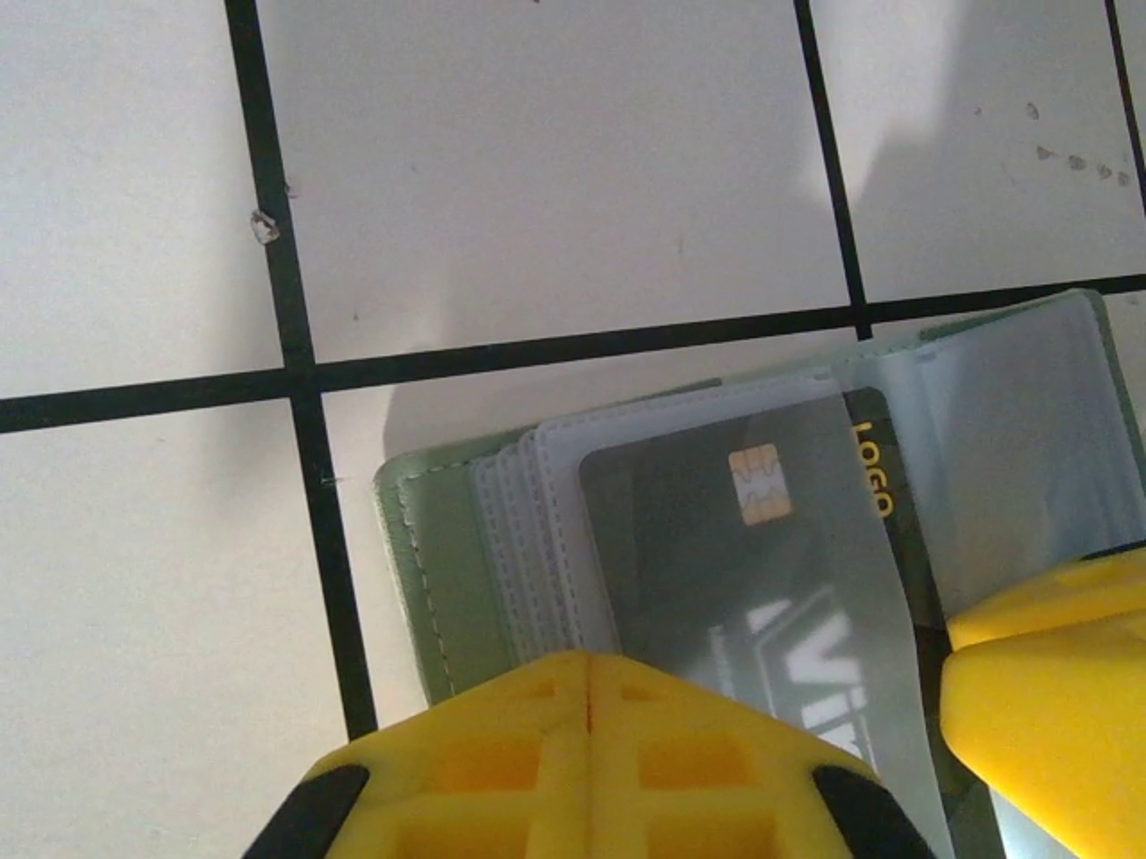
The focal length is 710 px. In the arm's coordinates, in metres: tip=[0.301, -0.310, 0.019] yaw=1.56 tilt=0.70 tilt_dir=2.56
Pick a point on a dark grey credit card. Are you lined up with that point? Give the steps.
Dark grey credit card: pixel (752, 555)
Where the gripper would land if it went straight down: (548, 674)
Gap right in the picture: about 0.026 m
Gap up in the picture: about 0.016 m
Picture right, in the arm's axes = (cos(yaw), sin(yaw)) = (cos(1.56), sin(1.56)) = (0.011, 1.000)
Picture up, in the arm's axes = (-sin(yaw), cos(yaw)) = (-1.000, 0.011)
Move = gap right * picture right + gap up * picture up = 0.026 * (0.011, 1.000) + 0.016 * (-1.000, 0.011) = (-0.016, 0.026) m
Target = tip + move = (0.301, -0.310) + (-0.016, 0.026) = (0.285, -0.284) m
Length of the move = sqrt((-0.016)^2 + 0.026^2) = 0.031 m
Lined up (within 0.02 m)? 0.031 >= 0.02, so no
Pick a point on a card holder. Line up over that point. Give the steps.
Card holder: pixel (430, 555)
Where the gripper would land if it went straight down: (548, 674)
Gap right in the picture: about -0.018 m
Gap up in the picture: about 0.017 m
Picture right, in the arm's axes = (cos(yaw), sin(yaw)) = (cos(1.56), sin(1.56)) = (0.011, 1.000)
Picture up, in the arm's axes = (-sin(yaw), cos(yaw)) = (-1.000, 0.011)
Move = gap right * picture right + gap up * picture up = -0.018 * (0.011, 1.000) + 0.017 * (-1.000, 0.011) = (-0.017, -0.018) m
Target = tip + move = (0.301, -0.310) + (-0.017, -0.018) = (0.284, -0.328) m
Length of the move = sqrt((-0.017)^2 + (-0.018)^2) = 0.025 m
Lined up to begin with (within 0.02 m)? 0.025 >= 0.02, so no
